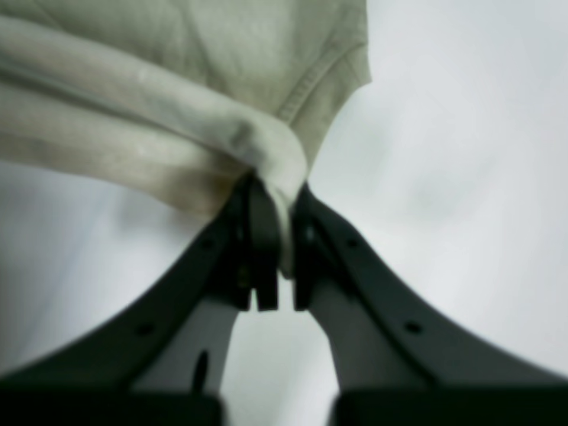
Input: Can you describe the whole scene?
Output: A black gripper reaches in from the bottom of the view and pinches a piece of pale grey-green fabric. The fabric is folded and has a visible stitched seam, and it extends toward the upper left. Behind it is a plain, whitish surface.
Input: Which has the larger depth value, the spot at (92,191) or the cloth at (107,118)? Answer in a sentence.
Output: In terms of distance to the camera, between the spot at (92,191) and the cloth at (107,118) the larger belongs to the spot at (92,191).
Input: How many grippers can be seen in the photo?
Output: One gripper
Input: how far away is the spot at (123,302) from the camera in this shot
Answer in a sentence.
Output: Measured from the camera, the spot at (123,302) is 172 millimetres away.
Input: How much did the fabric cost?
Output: Can't tell from the photo
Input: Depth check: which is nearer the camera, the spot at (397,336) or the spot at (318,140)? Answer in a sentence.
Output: The spot at (397,336) and the spot at (318,140) differ in depth, and the closer of them is the spot at (397,336).
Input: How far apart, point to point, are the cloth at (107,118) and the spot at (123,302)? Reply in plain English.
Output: Straight-line distance, the cloth at (107,118) to the spot at (123,302): 95 millimetres.
